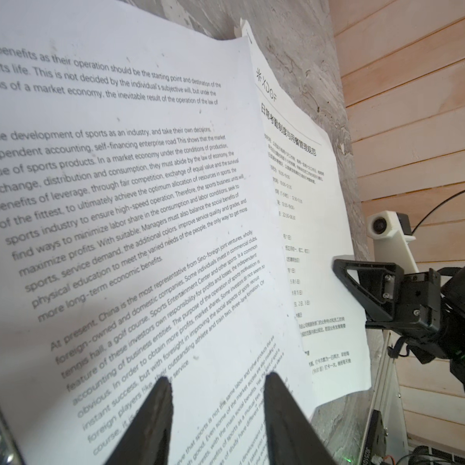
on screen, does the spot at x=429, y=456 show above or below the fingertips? In the photo, the spot at x=429, y=456 is below the fingertips.
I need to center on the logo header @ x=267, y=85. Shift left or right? Right, as far as I can tell.
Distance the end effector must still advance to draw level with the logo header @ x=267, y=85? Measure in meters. About 0.219 m, forward only.
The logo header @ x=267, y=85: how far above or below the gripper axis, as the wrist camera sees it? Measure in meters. 0.099 m up in the wrist view.
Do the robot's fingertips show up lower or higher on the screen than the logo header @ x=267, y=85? In the shot, the robot's fingertips appear lower than the logo header @ x=267, y=85.
